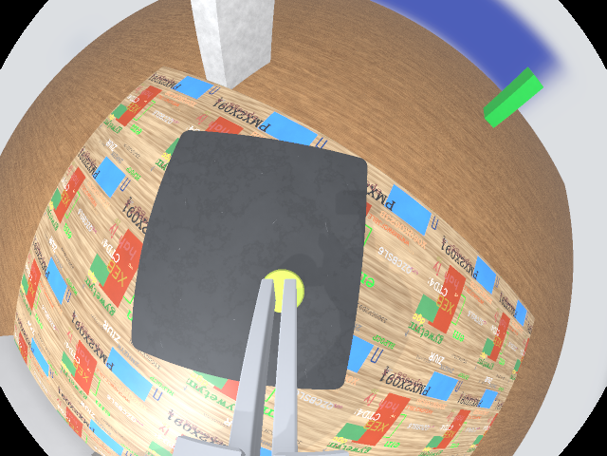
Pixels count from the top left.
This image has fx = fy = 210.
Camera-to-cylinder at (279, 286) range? Estimated at 7.1 inches.
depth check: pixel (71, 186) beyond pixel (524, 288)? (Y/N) N
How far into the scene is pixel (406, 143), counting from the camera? Around 45.2 inches.
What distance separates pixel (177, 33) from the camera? It's 47.6 inches away.
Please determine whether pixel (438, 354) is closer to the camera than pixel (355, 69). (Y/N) Y
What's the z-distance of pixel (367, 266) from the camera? The camera is 10.3 inches from pixel (367, 266).
